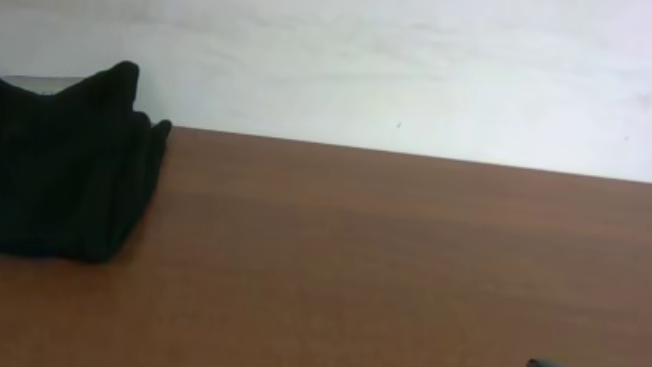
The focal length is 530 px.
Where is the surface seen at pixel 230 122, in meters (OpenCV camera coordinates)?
(-0.112, -0.071, 0.613)

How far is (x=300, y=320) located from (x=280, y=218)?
0.421ft

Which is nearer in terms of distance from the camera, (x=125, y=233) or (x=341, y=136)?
(x=125, y=233)

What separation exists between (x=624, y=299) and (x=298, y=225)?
10.82 inches

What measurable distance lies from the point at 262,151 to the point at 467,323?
0.961ft

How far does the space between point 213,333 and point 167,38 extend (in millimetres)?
351

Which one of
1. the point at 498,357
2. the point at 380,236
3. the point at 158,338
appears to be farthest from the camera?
the point at 380,236

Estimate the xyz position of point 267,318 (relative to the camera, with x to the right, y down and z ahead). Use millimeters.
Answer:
(-41, 93, 362)

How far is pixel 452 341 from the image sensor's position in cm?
37.6

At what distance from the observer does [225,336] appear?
339mm

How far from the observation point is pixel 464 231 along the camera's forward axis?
51.2 centimetres

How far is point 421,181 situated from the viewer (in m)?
0.592

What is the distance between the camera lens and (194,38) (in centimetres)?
56.4

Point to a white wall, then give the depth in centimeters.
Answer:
[397,20], 57.4 centimeters

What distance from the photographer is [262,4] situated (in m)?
0.554

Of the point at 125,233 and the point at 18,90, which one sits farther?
the point at 18,90

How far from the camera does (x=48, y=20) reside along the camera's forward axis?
54.2cm

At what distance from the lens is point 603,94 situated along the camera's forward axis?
2.072ft
